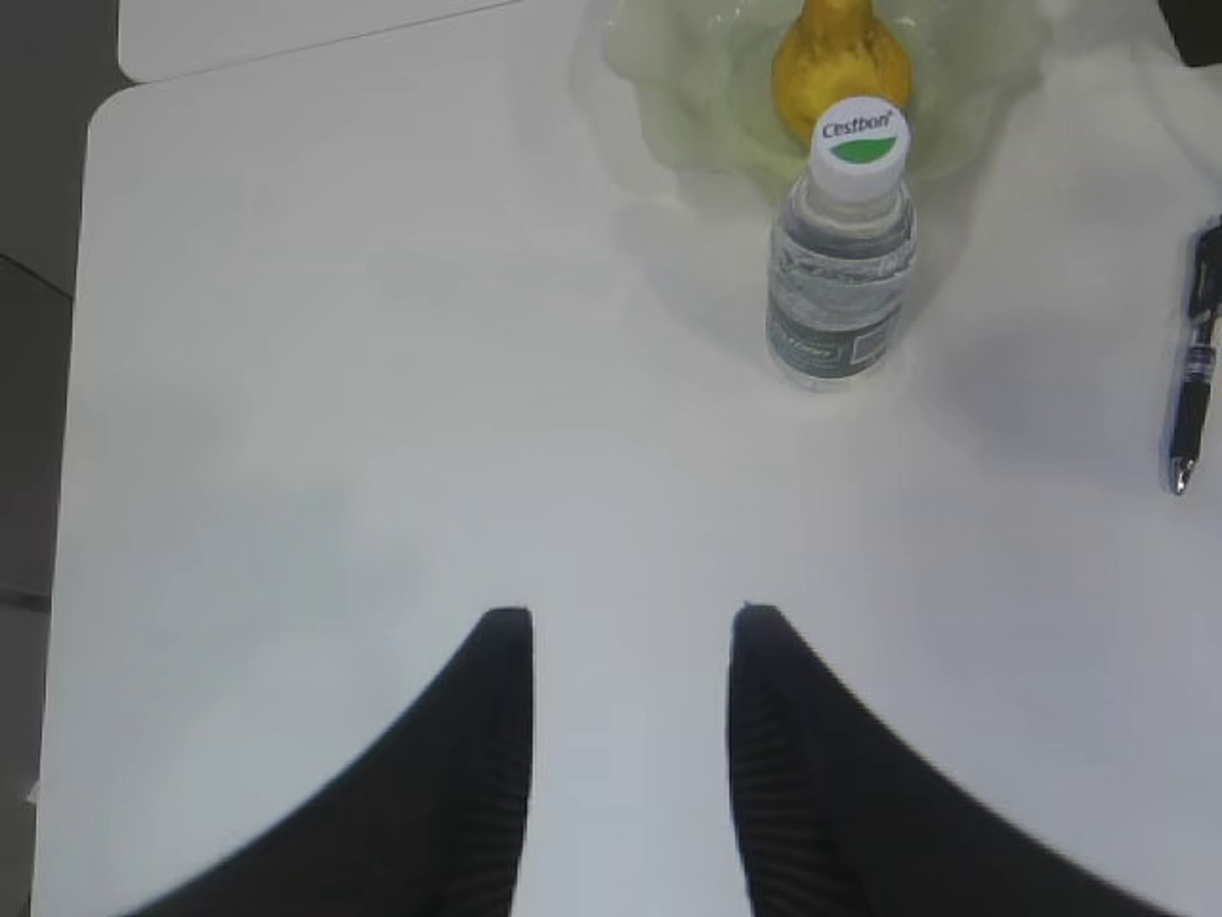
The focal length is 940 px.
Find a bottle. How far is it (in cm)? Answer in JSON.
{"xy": [846, 224], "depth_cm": 33.9}
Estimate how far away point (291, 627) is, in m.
0.476
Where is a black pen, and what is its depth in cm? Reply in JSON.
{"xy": [1207, 287], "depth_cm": 44.9}
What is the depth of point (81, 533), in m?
0.513
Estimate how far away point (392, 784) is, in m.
0.078
